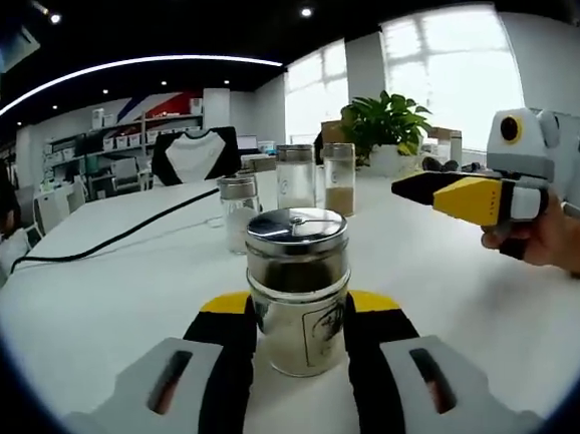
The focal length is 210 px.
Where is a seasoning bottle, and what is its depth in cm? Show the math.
Position in the image: (338, 155)
Opposite edges: (325, 179), (354, 179)
Size in pixels = 354 − 325 = 29 px
Physical size ≈ 4.9 cm
Depth = focal length × physical size ÷ size in pixels = 210 × 4.9 ÷ 29 = 35.5 cm
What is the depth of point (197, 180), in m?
0.908
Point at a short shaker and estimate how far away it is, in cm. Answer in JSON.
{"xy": [298, 276], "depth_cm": 7.1}
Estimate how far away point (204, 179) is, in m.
0.916
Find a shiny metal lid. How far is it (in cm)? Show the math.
Position in the image: (289, 153)
Opposite edges: (277, 153), (313, 153)
Size in pixels = 313 − 277 = 36 px
Physical size ≈ 4.7 cm
Depth = focal length × physical size ÷ size in pixels = 210 × 4.7 ÷ 36 = 27.4 cm
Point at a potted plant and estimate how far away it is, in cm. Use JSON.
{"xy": [382, 126], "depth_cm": 76.4}
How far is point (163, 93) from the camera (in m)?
3.714
